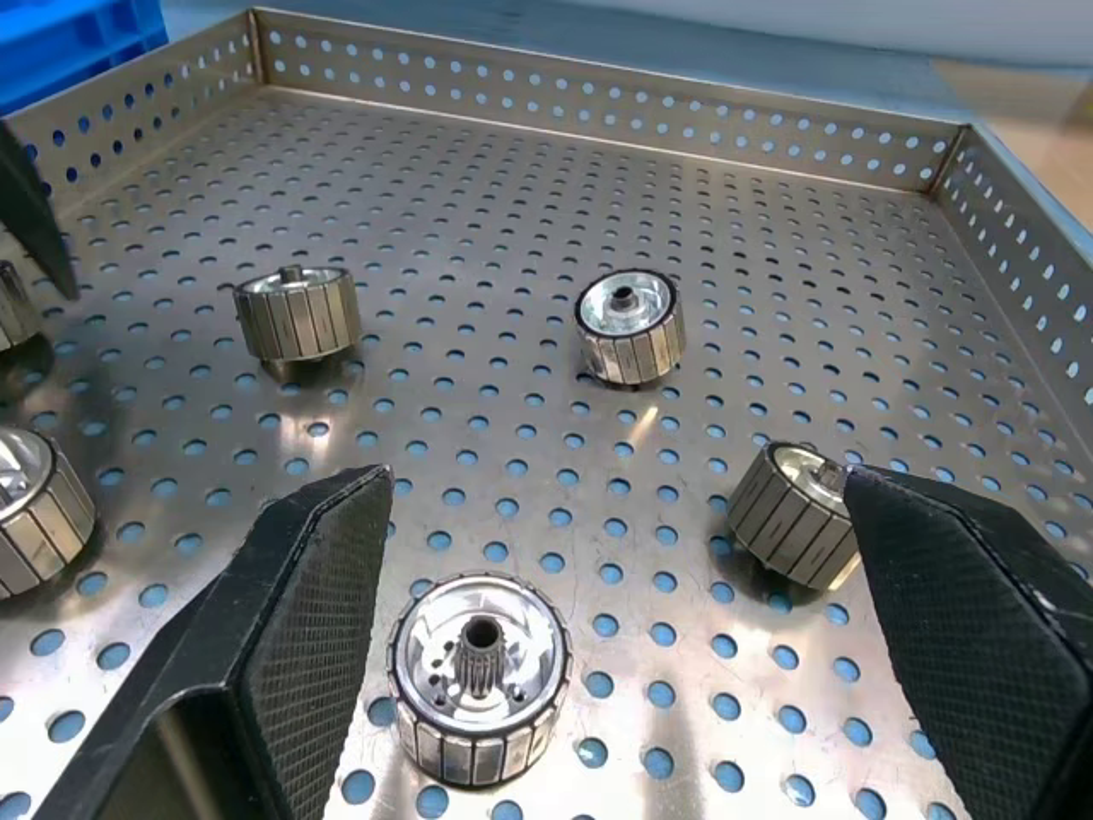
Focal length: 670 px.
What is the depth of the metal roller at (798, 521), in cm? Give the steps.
True size ≈ 3.1 cm
Edges: (775, 569), (829, 460)
Size in the image = √((829 − 775)² + (569 − 460)²) = 122 px
Distance = focal length × true size ÷ size in the image = 670 × 3.1 ÷ 122 = 17.0 cm
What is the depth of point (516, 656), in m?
0.134
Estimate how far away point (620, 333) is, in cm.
21.3
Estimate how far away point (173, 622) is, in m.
0.061
